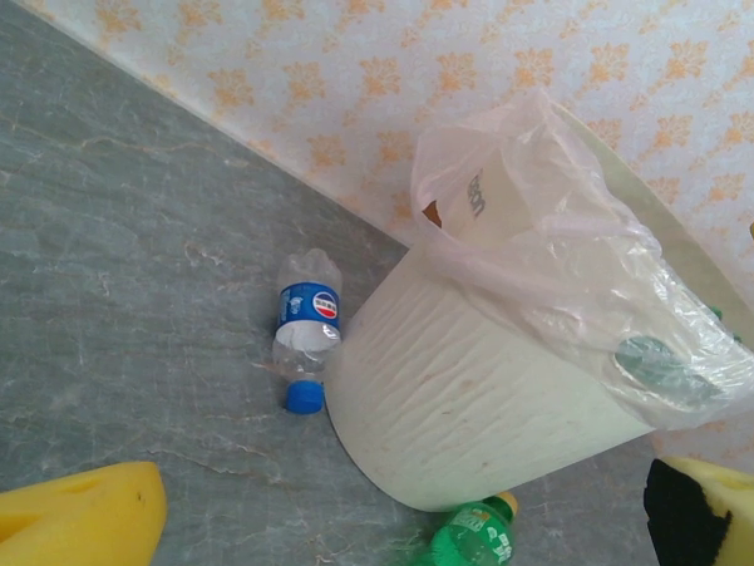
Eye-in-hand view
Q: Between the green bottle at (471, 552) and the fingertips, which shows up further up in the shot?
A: The fingertips are further up in the shot.
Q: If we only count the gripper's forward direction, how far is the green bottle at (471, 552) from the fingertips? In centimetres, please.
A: 19.3 centimetres forward.
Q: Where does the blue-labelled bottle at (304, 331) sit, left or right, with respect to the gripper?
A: I'd say left.
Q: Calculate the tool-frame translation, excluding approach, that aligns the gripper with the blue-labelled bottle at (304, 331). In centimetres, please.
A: Shift 8.5 centimetres left and 13.7 centimetres down.
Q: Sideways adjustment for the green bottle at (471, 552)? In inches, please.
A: 2.2 inches right, more or less.
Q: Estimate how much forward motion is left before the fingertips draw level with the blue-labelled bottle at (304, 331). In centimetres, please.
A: Something like 30.3 centimetres.
